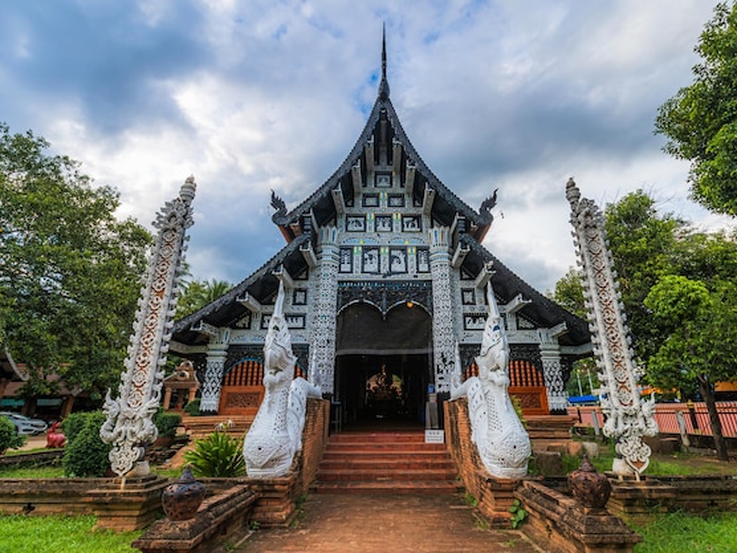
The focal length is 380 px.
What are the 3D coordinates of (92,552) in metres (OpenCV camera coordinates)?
(-2.35, 2.35, 3.30)

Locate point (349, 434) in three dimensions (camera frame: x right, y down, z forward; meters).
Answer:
(-0.39, 3.36, 8.04)

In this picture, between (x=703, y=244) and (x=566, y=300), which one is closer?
(x=703, y=244)

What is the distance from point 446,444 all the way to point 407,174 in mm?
6698

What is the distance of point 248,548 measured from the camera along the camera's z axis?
11.7 feet

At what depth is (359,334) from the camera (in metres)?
9.53

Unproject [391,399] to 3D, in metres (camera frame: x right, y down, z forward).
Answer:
(0.98, 5.03, 15.31)

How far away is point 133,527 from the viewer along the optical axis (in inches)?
150

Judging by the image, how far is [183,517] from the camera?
2.69 metres

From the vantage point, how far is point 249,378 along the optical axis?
926 centimetres

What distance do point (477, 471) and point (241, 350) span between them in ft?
20.4

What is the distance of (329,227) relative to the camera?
9987mm

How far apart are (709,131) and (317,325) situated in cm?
1010

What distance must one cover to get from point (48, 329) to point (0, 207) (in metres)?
4.03

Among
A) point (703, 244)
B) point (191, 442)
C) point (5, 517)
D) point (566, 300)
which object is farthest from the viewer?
point (566, 300)

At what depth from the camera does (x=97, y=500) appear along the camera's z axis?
3.85 metres

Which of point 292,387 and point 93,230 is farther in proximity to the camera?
point 93,230

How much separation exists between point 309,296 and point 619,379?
6.97 m

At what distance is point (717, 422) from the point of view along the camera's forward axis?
8.13 meters

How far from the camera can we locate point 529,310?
29.7 ft

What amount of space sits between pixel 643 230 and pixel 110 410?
14086 mm

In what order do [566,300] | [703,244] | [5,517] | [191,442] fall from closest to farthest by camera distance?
[5,517] < [191,442] < [703,244] < [566,300]

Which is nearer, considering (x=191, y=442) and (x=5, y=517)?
(x=5, y=517)
